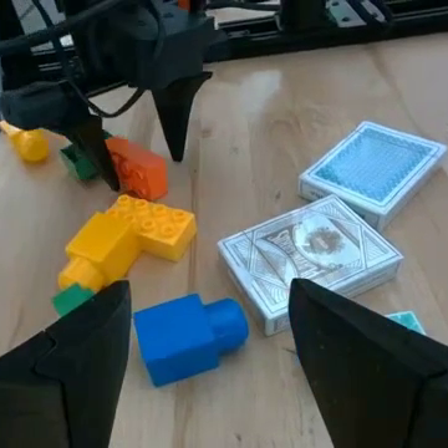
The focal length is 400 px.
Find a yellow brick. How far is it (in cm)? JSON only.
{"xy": [163, 224], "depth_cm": 28.2}
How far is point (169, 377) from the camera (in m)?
0.216
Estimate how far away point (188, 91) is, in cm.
33.1
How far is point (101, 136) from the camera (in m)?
0.300
